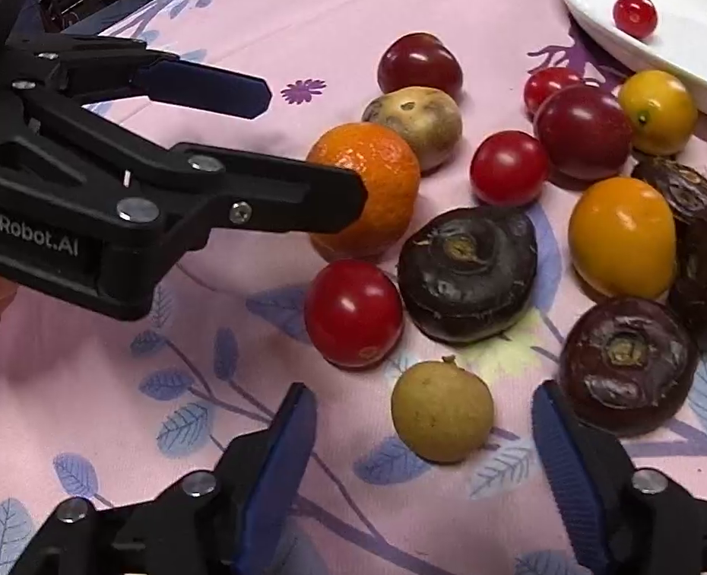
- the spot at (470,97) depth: 22 centimetres
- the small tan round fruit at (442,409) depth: 11 centimetres
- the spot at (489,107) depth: 21 centimetres
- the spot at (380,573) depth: 11 centimetres
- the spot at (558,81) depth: 18 centimetres
